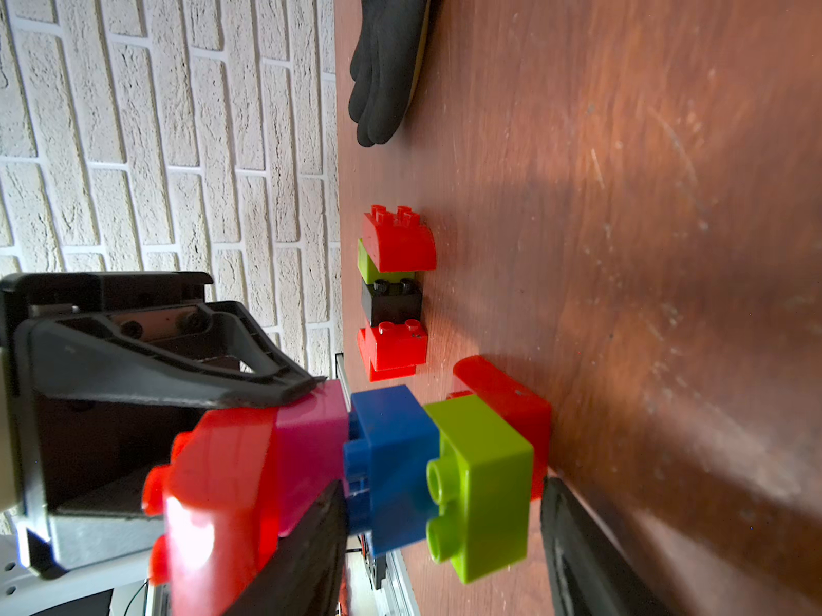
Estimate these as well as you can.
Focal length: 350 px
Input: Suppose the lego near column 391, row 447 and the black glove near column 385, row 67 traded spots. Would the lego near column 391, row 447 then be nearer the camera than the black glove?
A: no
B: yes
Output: A: no
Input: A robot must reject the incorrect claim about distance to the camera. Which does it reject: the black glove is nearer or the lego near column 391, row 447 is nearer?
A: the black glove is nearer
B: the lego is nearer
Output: A: the black glove is nearer
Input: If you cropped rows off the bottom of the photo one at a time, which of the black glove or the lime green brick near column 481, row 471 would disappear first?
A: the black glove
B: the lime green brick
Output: B: the lime green brick
